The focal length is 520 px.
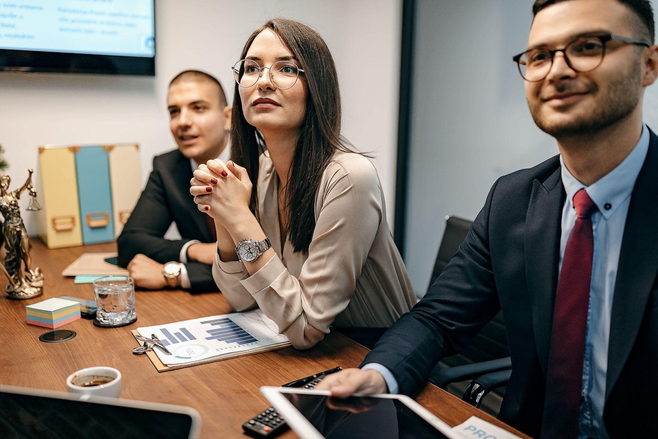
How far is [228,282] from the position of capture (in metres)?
1.41

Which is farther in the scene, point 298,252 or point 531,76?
point 298,252

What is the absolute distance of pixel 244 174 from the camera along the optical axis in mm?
1366

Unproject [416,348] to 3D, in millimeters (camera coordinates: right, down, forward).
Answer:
(178, 262, 1065)

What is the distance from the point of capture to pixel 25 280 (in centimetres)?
155

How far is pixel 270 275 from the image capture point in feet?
3.90

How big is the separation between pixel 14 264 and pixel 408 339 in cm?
117

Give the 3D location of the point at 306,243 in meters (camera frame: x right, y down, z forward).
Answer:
(-0.06, 0.06, 1.36)

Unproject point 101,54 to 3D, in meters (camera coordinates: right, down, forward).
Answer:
(-1.02, -0.73, 2.33)

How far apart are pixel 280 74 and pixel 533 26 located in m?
0.62

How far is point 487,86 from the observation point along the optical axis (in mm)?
2664

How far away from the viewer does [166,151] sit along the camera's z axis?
7.64 feet

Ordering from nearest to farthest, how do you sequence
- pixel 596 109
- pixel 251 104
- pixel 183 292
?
pixel 596 109 < pixel 251 104 < pixel 183 292

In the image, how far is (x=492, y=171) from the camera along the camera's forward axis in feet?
8.83

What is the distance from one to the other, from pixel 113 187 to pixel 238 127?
1033mm

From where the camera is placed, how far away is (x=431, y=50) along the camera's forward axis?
2963 millimetres

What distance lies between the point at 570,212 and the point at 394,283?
1.61 feet

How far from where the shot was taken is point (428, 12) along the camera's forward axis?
116 inches

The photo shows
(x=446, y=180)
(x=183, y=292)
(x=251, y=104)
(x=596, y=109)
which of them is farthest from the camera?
(x=446, y=180)

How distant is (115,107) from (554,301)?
2.14m

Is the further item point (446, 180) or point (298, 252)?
point (446, 180)

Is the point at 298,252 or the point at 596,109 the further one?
the point at 298,252
